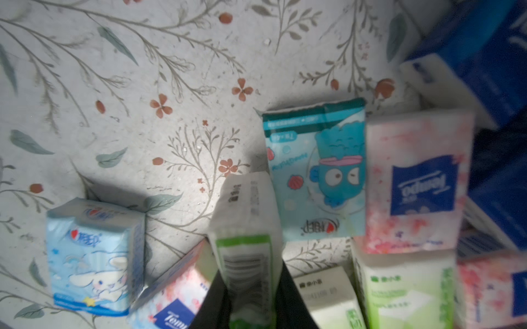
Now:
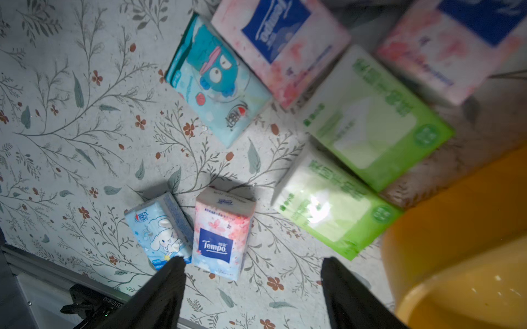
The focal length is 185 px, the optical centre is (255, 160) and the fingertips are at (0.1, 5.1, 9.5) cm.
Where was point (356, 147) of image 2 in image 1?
[393, 322]
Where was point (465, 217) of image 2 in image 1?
out of view
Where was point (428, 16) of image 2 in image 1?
[504, 275]
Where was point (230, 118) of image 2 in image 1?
[311, 224]
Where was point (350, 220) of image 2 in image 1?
out of view
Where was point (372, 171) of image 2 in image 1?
out of view
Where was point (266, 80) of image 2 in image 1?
[373, 222]
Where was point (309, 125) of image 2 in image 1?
[375, 282]
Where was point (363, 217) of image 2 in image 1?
out of view
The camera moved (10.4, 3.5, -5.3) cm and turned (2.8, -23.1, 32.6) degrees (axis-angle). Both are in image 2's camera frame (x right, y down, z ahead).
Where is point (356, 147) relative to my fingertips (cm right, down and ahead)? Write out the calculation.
Match in image 1: (393, 322)
Lens distortion: small
Corrected for the turn = (393, 322) rotated by (-2.8, 23.1, -32.6) degrees = (757, 258)
Disparity in x = 757 - 356 = 401 px
Pixels from centre = 757 - 255 = 502 px
Depth = (focal length * move right - pixels from centre * move ahead) / disparity = (185 * 10.4 - 502 * (-5.3)) / 401 = (1924 - (-2660.6)) / 401 = 4584.6 / 401 = 11.4 cm
Right of the camera = (x - centre x) * depth / focal length = (356 - 255) * 11.4 / 185 = 6.2 cm
Down from the camera = (y - centre y) * depth / focal length = (147 - 160) * 11.4 / 185 = -0.8 cm
From the fingertips = (right, down, depth) - fingertips = (6.2, -0.8, 11.4) - (0.1, 5.1, 9.5) = (6.1, -5.9, 1.9) cm
Between the fingers? no
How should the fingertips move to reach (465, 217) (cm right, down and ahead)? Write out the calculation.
Match in image 1: out of view, so can't triangulate
Estimated depth ≈ 10.2 cm
Right of the camera ≈ 11.7 cm
Down from the camera ≈ 2.9 cm
From the fingertips = (right, down, depth) - fingertips = (11.7, 2.9, 10.2) - (0.1, 5.1, 9.5) = (11.6, -2.2, 0.7) cm
Between the fingers? no
